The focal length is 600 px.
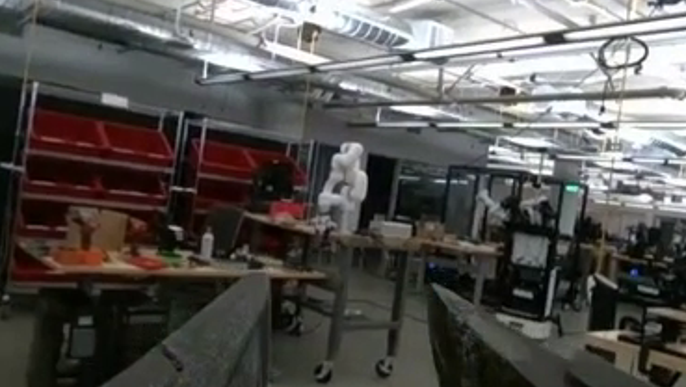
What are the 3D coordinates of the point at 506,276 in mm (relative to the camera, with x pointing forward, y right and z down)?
(5850, 1521, 779)

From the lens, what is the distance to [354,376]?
3.903 metres

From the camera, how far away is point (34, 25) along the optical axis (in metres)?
4.796

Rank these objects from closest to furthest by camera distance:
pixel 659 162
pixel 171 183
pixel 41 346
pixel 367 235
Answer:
pixel 41 346, pixel 367 235, pixel 171 183, pixel 659 162

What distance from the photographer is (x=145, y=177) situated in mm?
4440

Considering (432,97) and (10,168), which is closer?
(10,168)

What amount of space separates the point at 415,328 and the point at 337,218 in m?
2.028

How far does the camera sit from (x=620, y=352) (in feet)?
7.833

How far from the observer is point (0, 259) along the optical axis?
4.113m

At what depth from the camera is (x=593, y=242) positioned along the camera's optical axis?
226.41 inches

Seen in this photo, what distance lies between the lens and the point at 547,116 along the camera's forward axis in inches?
227.57

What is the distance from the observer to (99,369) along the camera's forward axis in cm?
283.9

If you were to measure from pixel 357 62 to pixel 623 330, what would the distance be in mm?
3320

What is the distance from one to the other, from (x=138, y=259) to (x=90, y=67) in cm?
260.0

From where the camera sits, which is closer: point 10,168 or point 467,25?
point 10,168

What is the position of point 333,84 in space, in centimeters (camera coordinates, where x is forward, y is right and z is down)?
(572.7, -10.3, -103.1)

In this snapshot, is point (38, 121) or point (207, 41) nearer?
point (38, 121)

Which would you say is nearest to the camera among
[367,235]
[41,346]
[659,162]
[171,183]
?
[41,346]

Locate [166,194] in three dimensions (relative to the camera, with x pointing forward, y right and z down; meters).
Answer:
(4.484, -1.353, 0.007)

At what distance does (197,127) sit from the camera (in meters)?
4.838

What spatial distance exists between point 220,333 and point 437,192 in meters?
5.843

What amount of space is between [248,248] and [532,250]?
3095 millimetres

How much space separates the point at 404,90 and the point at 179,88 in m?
2.089
